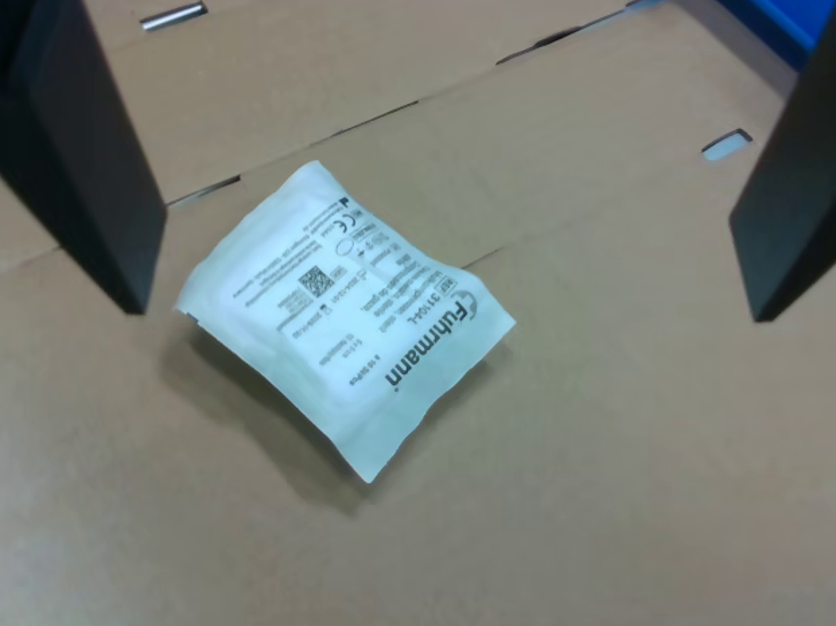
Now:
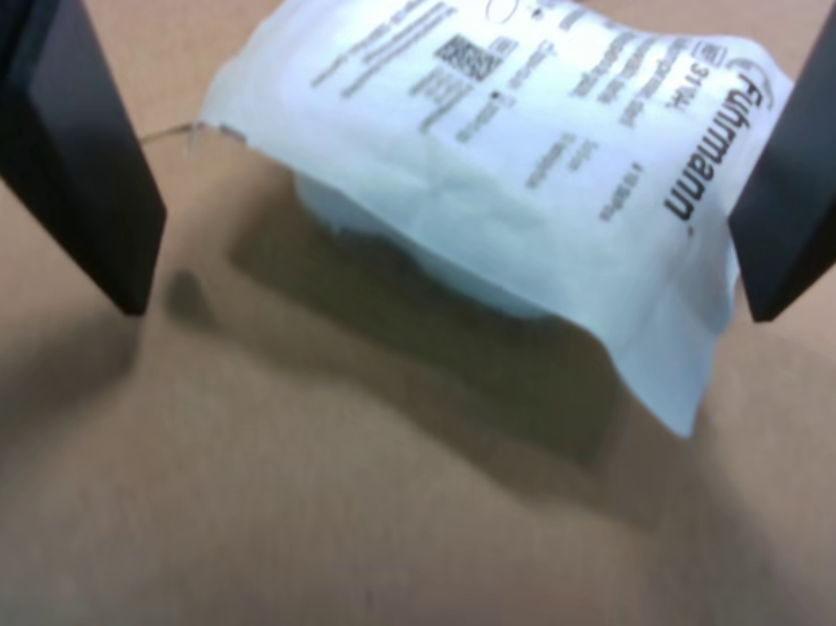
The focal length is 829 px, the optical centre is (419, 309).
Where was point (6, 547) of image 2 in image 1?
[43, 455]
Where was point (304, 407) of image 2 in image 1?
[174, 390]
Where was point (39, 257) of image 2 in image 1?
[41, 310]
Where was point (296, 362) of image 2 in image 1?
[171, 367]
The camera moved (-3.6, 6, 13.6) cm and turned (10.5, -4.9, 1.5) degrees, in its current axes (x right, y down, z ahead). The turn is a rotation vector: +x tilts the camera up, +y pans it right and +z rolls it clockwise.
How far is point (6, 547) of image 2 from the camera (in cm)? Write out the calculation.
Match in image 1: (43, 455)
Lens distortion: small
With the camera's turn undone = (43, 455) rotated by (-10.5, 4.9, -1.5) degrees = (115, 620)
Disparity in x = 115 - 6 = 109 px
Pixels from centre = 115 - 419 = -304 px
Depth = (focal length × move right - pixels from centre × move ahead) / disparity = (829 × (-3.6) - (-304) × 13.6) / 109 = (-2984.4 - (-4134.4)) / 109 = 1150 / 109 = 10.6 cm
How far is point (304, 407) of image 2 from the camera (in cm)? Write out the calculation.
Match in image 1: (174, 390)
Lens distortion: small
With the camera's turn undone = (174, 390) rotated by (-10.5, 4.9, -1.5) degrees = (246, 550)
Disparity in y = 550 - 407 = 143 px
Pixels from centre = 550 - 309 = 241 px
Depth = (focal length × move down - pixels from centre × move ahead) / disparity = (829 × 6 - 241 × 13.6) / 143 = (4974 - 3277.6) / 143 = 1696.4 / 143 = 11.9 cm
